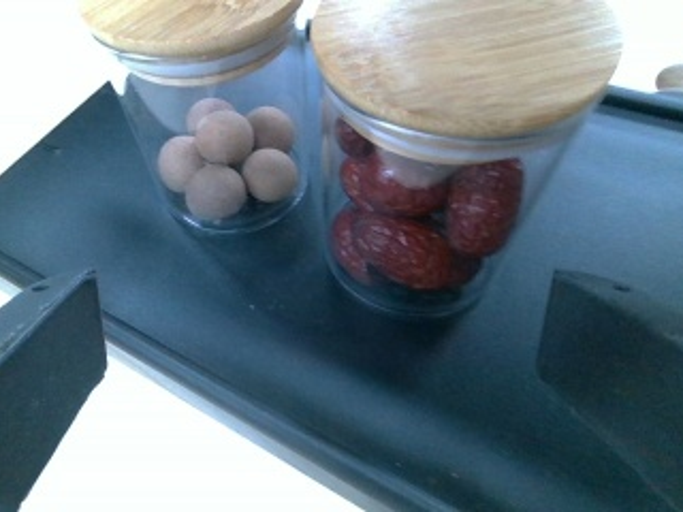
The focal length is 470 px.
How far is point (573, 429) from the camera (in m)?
0.14
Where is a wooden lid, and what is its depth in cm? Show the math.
Position in the image: (459, 69)
Edge pixels: (321, 69), (613, 69)
Apparent size = 613 - 321 = 292 px
True size ≈ 5.8 cm
Depth = focal length · true size / apparent size = 470 · 5.8 / 292 = 9.3 cm
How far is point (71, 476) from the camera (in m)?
0.15
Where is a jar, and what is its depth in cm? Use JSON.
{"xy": [208, 84], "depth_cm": 12.6}
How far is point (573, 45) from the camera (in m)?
0.10
